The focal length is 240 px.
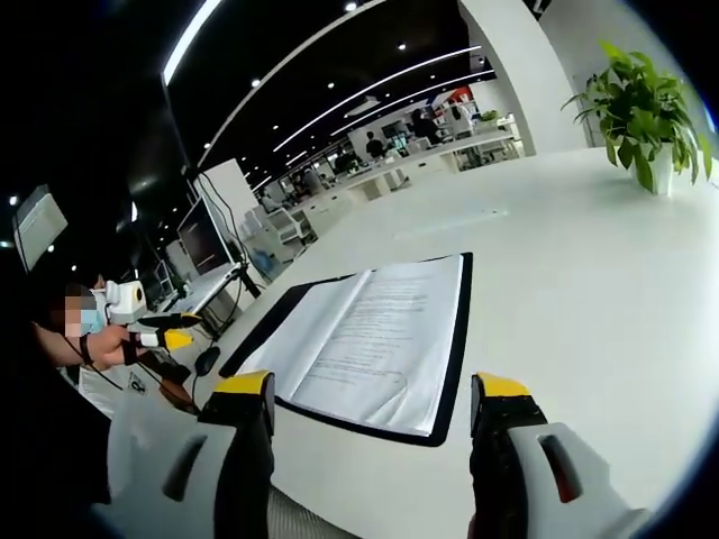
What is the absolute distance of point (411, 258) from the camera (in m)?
0.467

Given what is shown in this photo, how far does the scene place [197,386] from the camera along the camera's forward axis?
403mm

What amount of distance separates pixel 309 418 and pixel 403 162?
272.3 cm

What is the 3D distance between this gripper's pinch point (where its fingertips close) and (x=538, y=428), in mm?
91

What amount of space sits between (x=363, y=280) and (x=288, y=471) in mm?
353

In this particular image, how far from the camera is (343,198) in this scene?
2.697 metres

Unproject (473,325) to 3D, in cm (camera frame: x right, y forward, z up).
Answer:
(12.3, 25.7, -5.9)

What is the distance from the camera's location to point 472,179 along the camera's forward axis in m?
0.791

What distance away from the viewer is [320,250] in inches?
32.37

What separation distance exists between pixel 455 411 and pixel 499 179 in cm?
74.9

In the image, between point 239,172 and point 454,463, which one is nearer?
point 454,463

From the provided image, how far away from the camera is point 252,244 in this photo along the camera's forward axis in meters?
3.941

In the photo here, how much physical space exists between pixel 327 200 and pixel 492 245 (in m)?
2.700

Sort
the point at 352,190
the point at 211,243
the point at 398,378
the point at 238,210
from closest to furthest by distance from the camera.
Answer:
the point at 398,378 → the point at 211,243 → the point at 352,190 → the point at 238,210

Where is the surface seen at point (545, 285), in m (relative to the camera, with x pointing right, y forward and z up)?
(0.224, 0.241, -0.013)

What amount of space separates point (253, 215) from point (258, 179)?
7.117 feet

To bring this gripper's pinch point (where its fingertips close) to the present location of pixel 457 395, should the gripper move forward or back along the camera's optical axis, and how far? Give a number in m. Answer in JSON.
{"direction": "forward", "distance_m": 0.067}

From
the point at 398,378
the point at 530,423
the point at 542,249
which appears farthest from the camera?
the point at 542,249

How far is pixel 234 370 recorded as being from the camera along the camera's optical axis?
1.318 feet

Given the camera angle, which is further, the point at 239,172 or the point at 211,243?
the point at 239,172

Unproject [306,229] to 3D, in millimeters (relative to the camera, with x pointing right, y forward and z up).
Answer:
(-948, 3442, 691)

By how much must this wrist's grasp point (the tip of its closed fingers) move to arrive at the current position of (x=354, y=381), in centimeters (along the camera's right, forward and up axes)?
(-2.1, 12.8, -6.0)

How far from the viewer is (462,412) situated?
0.174 m

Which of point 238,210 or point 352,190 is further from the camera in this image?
point 238,210

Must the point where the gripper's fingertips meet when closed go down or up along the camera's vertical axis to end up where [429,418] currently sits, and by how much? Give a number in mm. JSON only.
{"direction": "down", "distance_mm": 66}

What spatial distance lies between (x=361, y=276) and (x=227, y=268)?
439mm

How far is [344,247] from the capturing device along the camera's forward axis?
0.727 m
